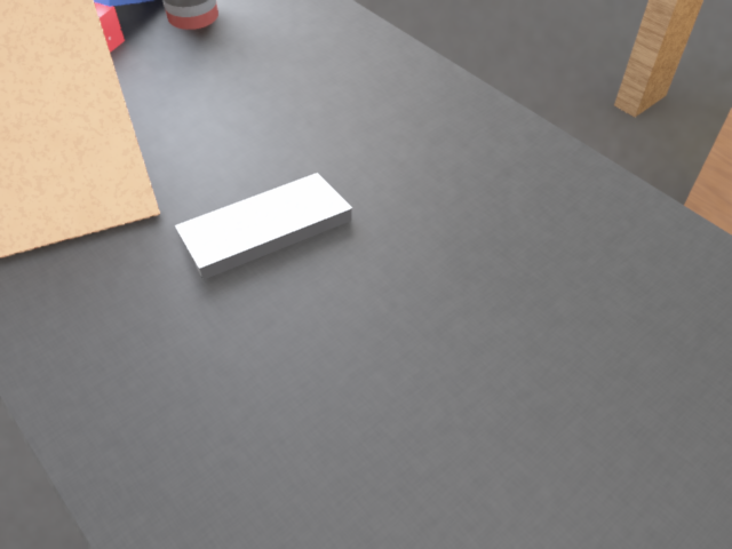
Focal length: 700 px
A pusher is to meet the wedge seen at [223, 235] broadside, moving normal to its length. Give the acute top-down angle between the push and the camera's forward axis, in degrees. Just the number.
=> 29
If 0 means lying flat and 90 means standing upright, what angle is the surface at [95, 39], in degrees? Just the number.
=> 40
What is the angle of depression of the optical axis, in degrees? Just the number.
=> 51
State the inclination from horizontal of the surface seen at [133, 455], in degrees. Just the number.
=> 0
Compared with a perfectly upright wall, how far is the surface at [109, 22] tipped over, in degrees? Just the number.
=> 0
